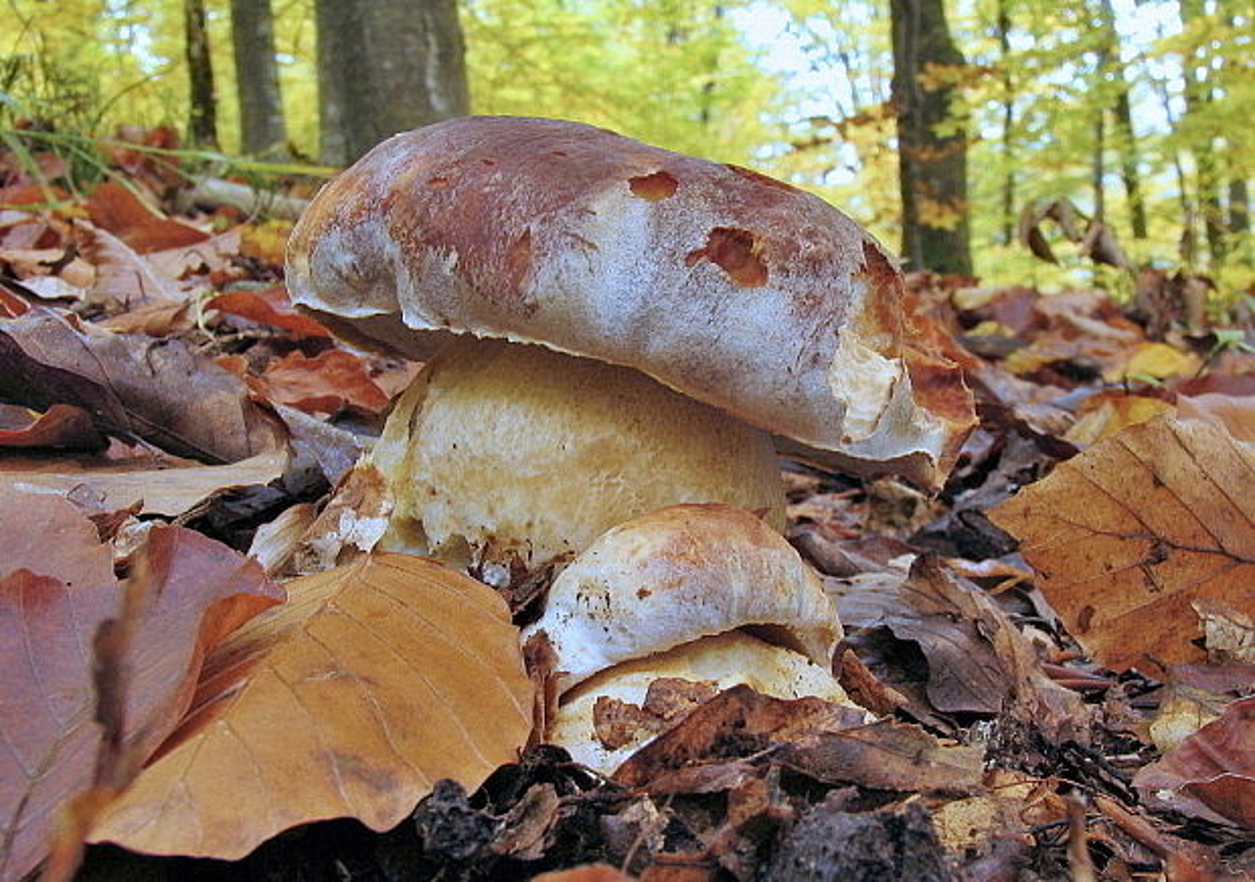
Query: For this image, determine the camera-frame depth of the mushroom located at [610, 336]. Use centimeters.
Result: 28.5
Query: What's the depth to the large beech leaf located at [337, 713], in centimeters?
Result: 23.7
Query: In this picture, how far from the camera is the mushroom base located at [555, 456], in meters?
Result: 0.311
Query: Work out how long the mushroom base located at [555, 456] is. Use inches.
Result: 3.0
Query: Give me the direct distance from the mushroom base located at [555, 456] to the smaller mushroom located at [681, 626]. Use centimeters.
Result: 5.0
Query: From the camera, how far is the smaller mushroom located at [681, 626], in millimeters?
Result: 276
